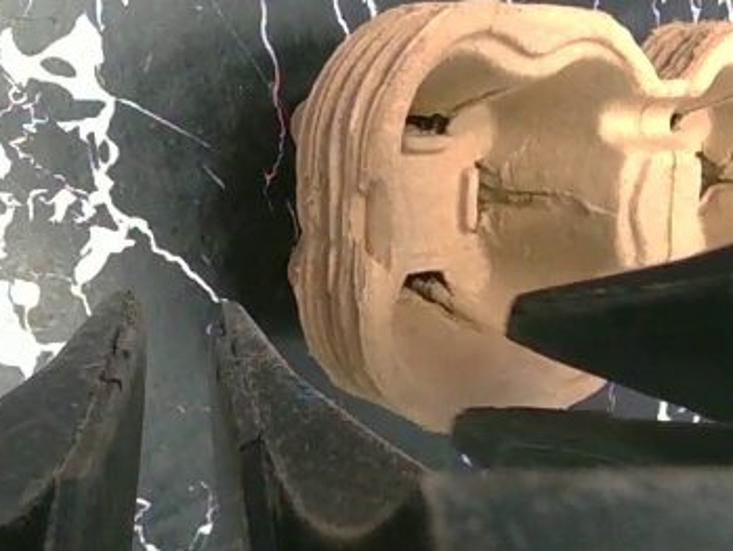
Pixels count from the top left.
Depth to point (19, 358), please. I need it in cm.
23.0
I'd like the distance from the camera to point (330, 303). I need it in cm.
22.6
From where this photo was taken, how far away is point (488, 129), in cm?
28.4
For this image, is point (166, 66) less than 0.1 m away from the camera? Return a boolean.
false
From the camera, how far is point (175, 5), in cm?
23.9
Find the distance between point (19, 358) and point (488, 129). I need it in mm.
153
